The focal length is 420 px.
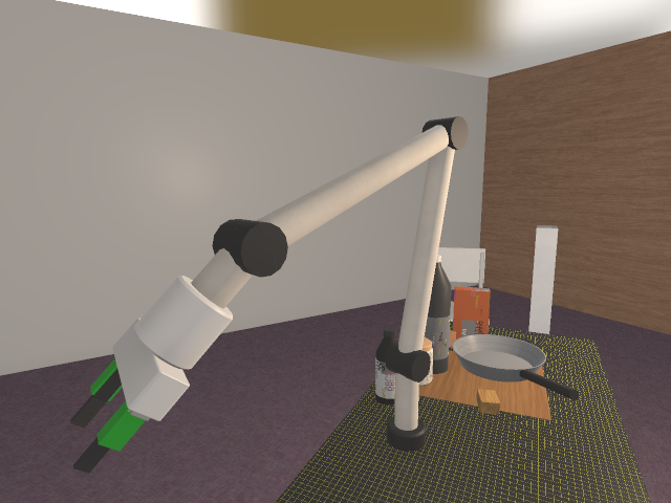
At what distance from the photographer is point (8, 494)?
1777 millimetres

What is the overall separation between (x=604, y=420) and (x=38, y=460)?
2370mm

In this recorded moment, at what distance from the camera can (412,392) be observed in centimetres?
78.2

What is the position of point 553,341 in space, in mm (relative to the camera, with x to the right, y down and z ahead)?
(692, 285, 1323)

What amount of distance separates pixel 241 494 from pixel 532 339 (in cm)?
134.7

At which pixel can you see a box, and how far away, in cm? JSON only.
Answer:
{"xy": [471, 310], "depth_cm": 128.5}

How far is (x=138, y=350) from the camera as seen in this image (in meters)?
0.431

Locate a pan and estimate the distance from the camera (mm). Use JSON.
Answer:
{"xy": [505, 357], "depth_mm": 1188}

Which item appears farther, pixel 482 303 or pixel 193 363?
pixel 482 303

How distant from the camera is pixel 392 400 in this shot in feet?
3.117

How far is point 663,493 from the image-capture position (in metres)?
1.762

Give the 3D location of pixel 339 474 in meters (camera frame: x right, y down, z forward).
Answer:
(0.006, 0.389, 0.727)

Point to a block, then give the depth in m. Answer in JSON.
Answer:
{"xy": [488, 401], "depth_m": 0.908}

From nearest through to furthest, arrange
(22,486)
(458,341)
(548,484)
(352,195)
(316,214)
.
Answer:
(316,214) < (352,195) < (548,484) < (458,341) < (22,486)

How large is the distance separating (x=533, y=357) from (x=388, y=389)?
0.473 meters

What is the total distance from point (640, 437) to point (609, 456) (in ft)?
6.004

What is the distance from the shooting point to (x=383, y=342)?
94.9 cm

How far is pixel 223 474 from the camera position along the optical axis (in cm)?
189.1

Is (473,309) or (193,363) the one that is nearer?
(193,363)

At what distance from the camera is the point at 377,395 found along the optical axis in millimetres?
963
